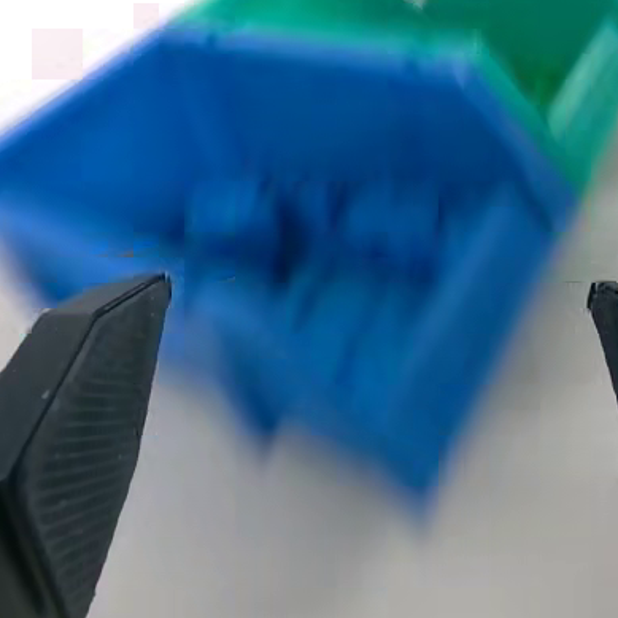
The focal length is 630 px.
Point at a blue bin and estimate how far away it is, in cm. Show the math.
Location: (353, 221)
Edges: (74, 88), (518, 317)
Size in the image = sqrt((518 - 74)^2 + (317 - 88)^2) = 500 px
True size ≈ 17.1 cm
Depth = focal length * true size / size in the image = 630 * 17.1 / 500 = 21.5 cm
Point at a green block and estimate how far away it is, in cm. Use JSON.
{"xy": [579, 83], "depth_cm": 23.4}
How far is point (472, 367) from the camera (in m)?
0.170
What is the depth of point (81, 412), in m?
0.067
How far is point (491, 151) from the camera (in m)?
0.199
